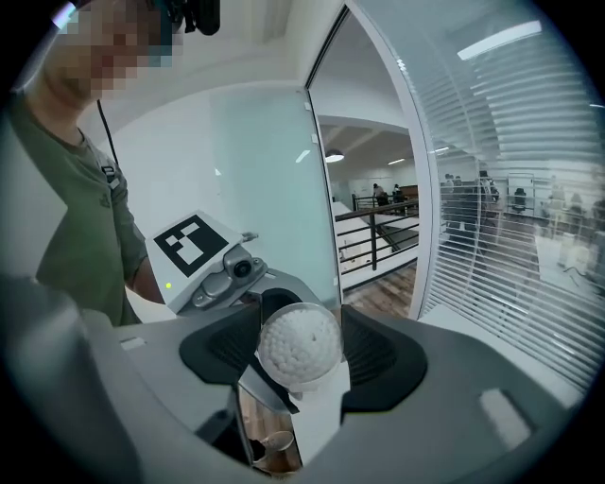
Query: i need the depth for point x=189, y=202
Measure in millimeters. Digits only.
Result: 973
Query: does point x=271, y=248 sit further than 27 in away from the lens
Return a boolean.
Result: true
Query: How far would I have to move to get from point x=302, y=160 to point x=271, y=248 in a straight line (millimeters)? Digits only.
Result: 811
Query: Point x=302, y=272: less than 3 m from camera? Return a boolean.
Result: true
